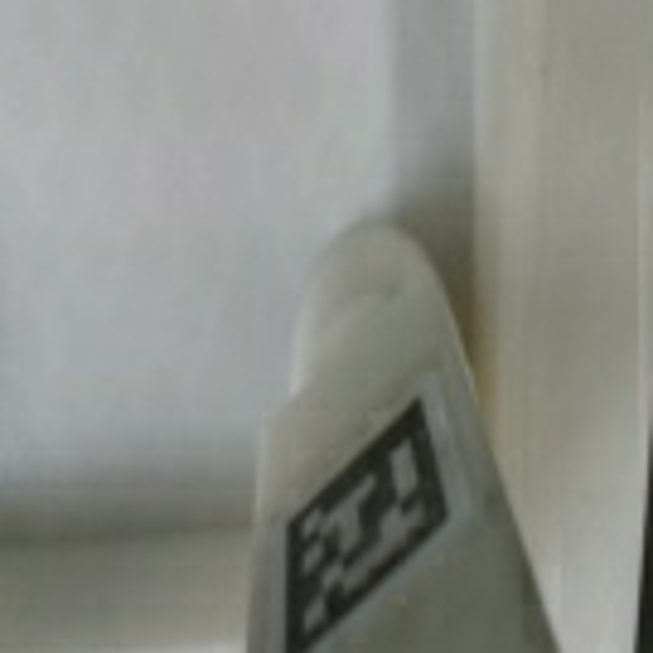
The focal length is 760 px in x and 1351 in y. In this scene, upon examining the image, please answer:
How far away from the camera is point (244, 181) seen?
145 millimetres

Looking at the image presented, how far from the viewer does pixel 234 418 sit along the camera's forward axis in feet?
0.50

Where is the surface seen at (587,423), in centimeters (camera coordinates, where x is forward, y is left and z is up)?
(12.7, -4.4, -0.9)

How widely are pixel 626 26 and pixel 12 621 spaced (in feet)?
0.39

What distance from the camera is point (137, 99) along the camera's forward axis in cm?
14.2

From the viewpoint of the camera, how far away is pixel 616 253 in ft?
0.40

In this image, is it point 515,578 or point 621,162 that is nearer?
point 515,578

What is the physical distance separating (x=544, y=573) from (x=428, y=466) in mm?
52

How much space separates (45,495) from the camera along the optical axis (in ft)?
0.51

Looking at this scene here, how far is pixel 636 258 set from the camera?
122 millimetres

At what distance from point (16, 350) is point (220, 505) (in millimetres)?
42

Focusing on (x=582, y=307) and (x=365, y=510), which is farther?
(x=582, y=307)

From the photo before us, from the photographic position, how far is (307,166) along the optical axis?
144 millimetres

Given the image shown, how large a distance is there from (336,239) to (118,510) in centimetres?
5.4

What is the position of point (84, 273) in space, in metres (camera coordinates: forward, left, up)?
(0.148, 0.045, 0.006)

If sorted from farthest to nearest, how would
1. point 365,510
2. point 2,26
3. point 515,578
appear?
point 2,26, point 365,510, point 515,578

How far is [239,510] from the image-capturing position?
0.16 m

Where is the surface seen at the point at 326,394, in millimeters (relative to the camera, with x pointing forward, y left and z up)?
(116, 0, -6)

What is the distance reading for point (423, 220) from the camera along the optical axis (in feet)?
0.48

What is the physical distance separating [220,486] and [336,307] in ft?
0.13

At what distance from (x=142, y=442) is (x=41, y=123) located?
3.8 cm

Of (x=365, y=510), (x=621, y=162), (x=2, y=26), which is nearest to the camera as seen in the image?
(x=365, y=510)

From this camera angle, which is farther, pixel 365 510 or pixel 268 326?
pixel 268 326
